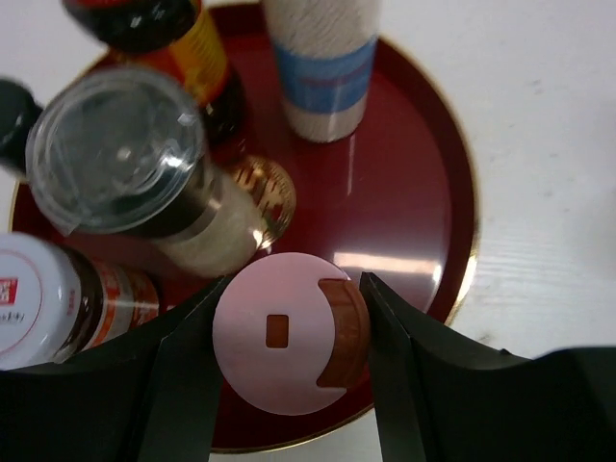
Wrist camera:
Query: Camera-to-pixel column 531, row 339 range?
Result: 235 mm
Query: checking depth order, pixel column 206, row 350 or pixel column 118, row 341 nearer the camera?
Result: pixel column 118, row 341
Query: Does pixel column 211, row 171 or pixel column 595, row 218 sit farther from the camera?
Result: pixel column 595, row 218
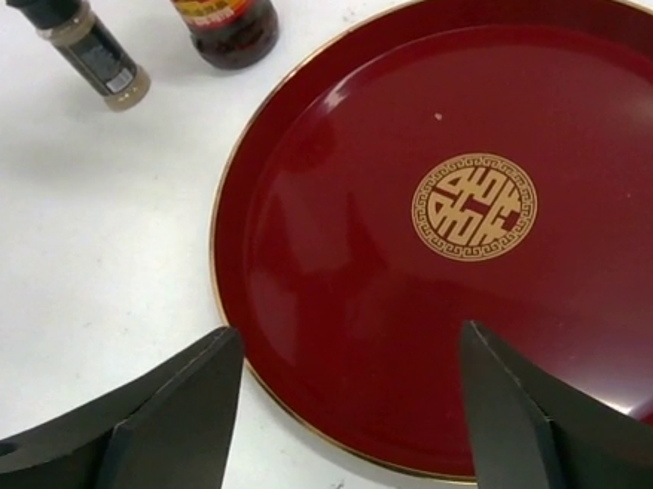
Query: Camera-to-pixel column 72, row 202 range?
Result: 435 mm
Query: checking depth order, pixel column 277, row 51 or pixel column 460, row 8 nearer the camera?
Result: pixel column 460, row 8
Query: Does pixel column 2, row 128 or pixel column 103, row 370 sit farther from the camera?
Result: pixel column 2, row 128
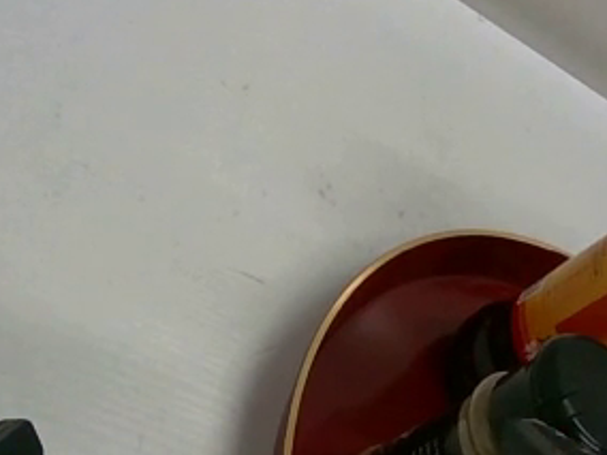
Query: Camera-to-pixel column 490, row 97 range?
Result: 500 mm
Query: checking depth order, pixel column 13, row 182 or pixel column 449, row 434 nearer the camera?
Result: pixel column 449, row 434
Query: Does pixel column 54, row 359 or pixel column 37, row 56 sit farther from the camera?
Result: pixel column 37, row 56
